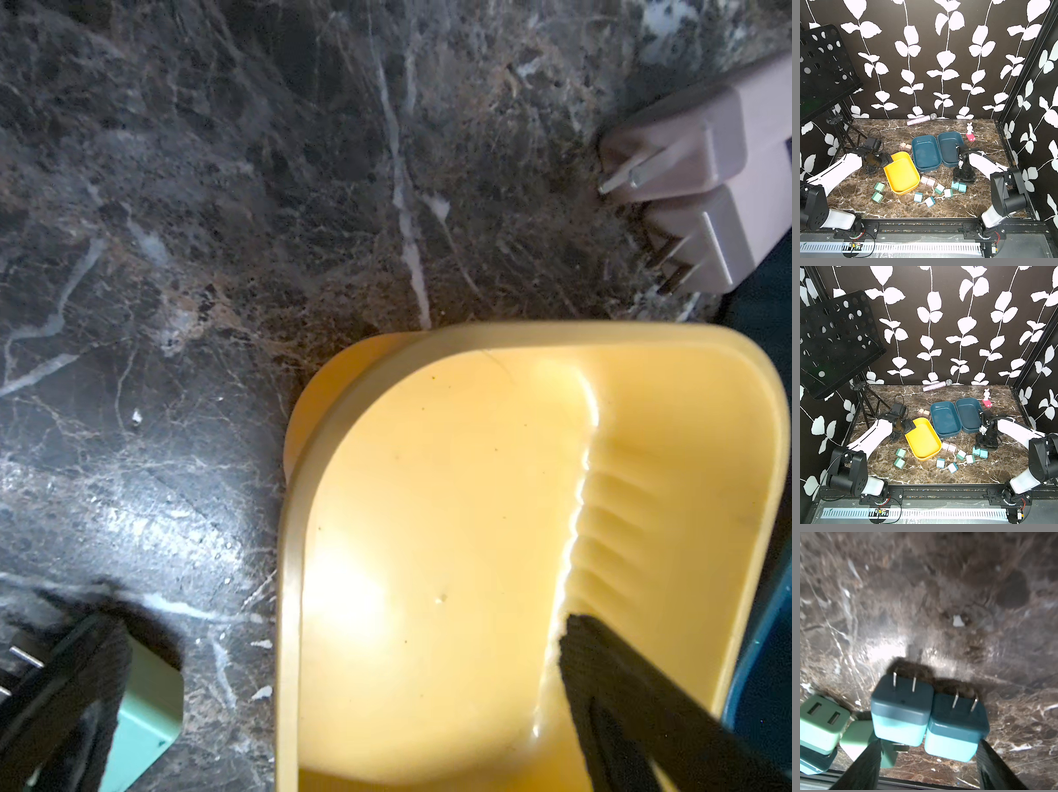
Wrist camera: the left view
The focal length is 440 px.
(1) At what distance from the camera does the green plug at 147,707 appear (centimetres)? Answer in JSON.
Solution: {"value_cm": 13.9}
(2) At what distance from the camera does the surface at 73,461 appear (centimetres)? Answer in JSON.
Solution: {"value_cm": 13.4}
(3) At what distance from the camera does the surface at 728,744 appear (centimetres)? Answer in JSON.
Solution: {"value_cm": 6.9}
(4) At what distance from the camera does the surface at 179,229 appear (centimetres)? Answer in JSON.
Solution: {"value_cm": 13.1}
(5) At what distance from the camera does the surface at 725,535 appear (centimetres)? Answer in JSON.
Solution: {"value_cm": 16.9}
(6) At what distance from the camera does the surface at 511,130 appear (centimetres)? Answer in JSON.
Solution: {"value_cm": 16.6}
